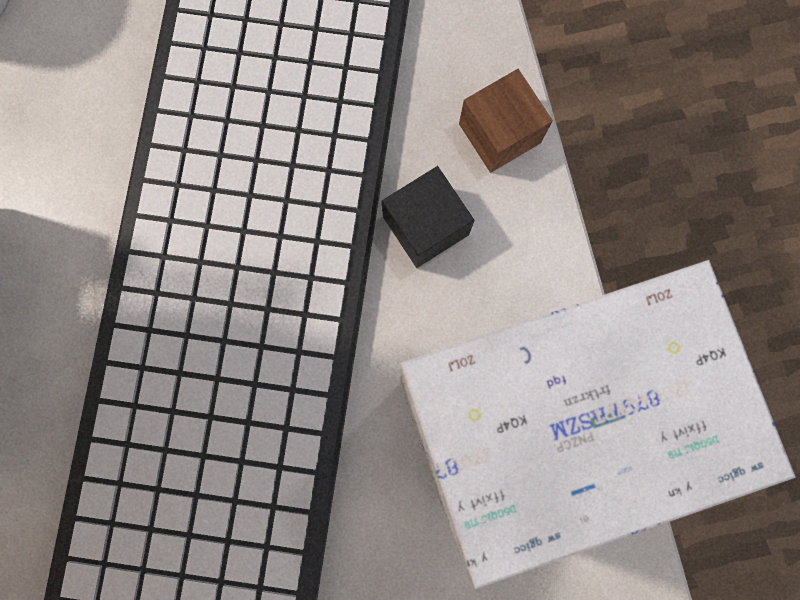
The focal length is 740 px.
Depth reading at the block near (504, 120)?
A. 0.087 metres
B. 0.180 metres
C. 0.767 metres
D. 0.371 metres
D.

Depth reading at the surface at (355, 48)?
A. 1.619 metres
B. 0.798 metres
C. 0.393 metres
C.

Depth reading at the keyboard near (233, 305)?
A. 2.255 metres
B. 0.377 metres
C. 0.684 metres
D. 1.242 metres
B.

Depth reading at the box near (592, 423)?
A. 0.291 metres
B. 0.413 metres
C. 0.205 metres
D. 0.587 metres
C.

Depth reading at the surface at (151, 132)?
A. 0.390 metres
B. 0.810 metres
A.

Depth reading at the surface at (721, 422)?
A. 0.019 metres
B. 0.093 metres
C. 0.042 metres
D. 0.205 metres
D.

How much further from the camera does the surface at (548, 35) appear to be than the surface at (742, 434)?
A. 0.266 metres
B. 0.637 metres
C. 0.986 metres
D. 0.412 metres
C.

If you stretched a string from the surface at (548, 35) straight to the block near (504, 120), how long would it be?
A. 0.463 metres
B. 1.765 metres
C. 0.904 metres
C.

